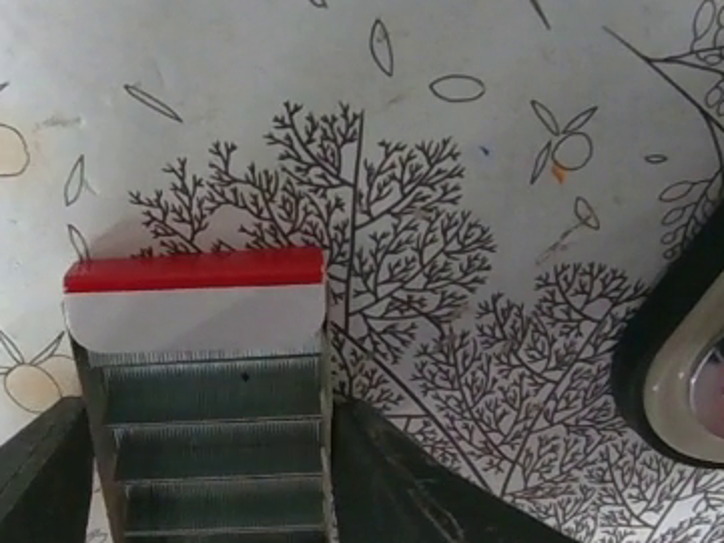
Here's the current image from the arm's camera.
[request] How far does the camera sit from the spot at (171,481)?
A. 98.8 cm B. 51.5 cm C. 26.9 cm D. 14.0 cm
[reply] D. 14.0 cm
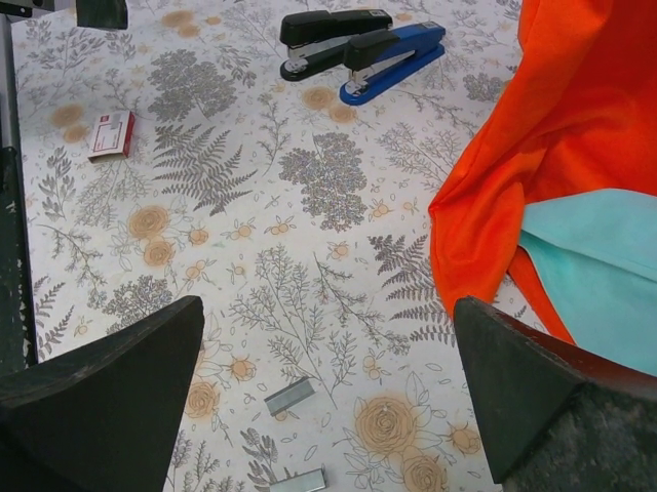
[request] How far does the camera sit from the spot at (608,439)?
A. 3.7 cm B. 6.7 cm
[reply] B. 6.7 cm
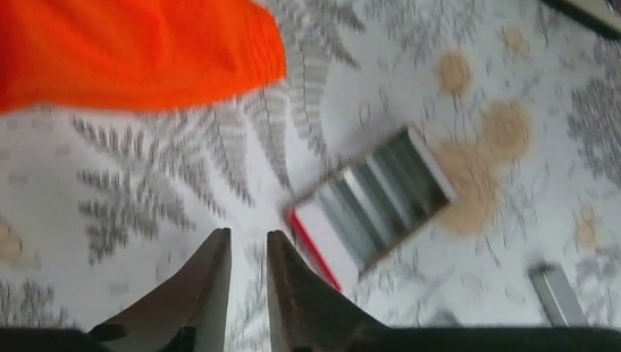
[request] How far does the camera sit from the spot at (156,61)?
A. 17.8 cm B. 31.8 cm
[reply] A. 17.8 cm
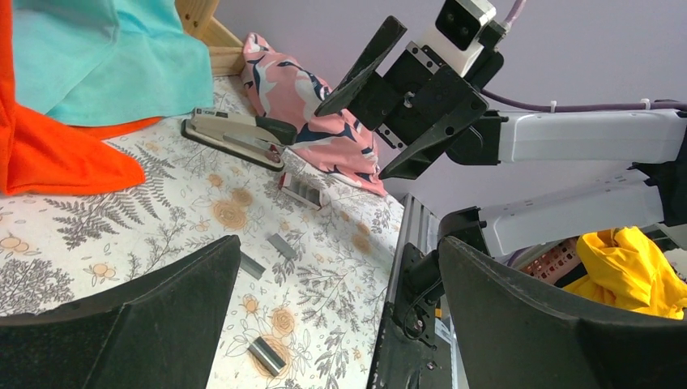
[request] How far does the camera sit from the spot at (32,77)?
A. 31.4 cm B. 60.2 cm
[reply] A. 31.4 cm
